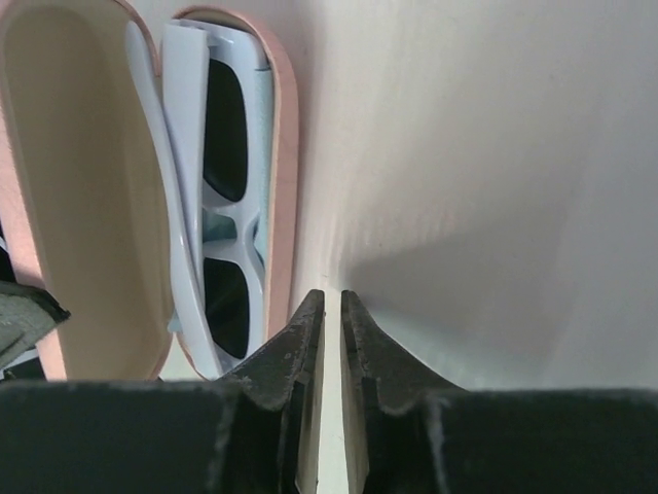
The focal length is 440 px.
(1) The spot at pixel (567, 28) — depth?
Solution: ~0.087 m
(2) Does the spot at pixel (47, 129) or the spot at pixel (650, 253) sit farther from the camera?
Solution: The spot at pixel (47, 129)
(3) What's the distance from my viewpoint to the spot at pixel (502, 125)?
Solution: ~0.101 m
(4) Give the depth of the spot at pixel (402, 308) relative to the camera.
Solution: ~0.138 m
(5) Estimate how far the spot at pixel (650, 253) lies from the spot at pixel (502, 125) in the physical scene.
Solution: ~0.041 m
(6) delta depth the spot at pixel (195, 312) vs the spot at pixel (485, 280)?
Solution: ~0.054 m
(7) Work out how far the spot at pixel (195, 312) is from the spot at pixel (402, 308).
Solution: ~0.080 m
